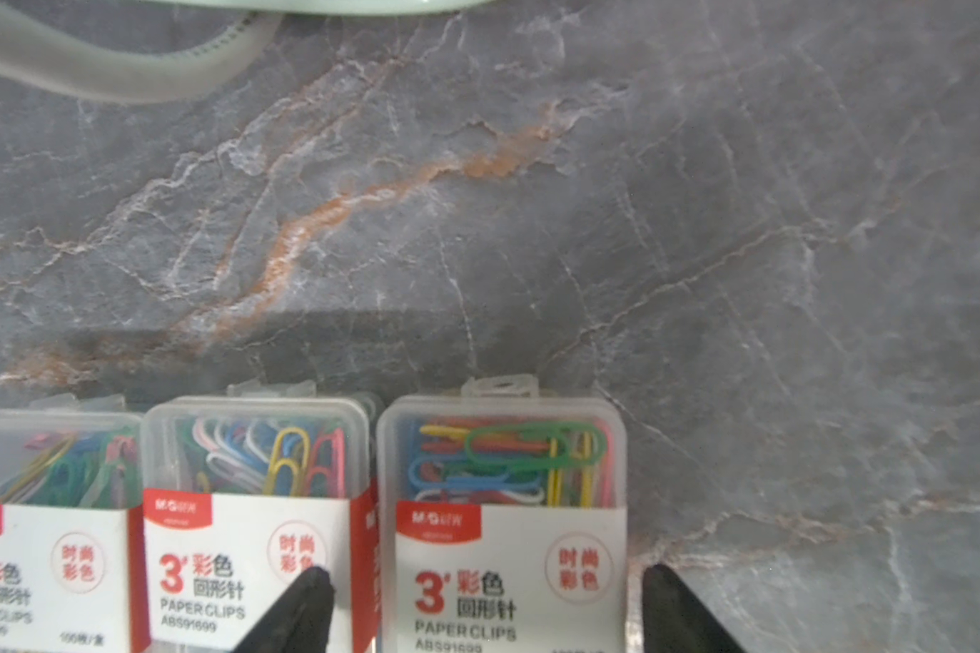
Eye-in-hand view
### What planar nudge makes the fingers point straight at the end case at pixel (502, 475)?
2 mm to the right, 17 mm up

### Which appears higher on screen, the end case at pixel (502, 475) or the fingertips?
the end case at pixel (502, 475)

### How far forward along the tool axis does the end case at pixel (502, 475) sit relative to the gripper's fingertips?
10 mm

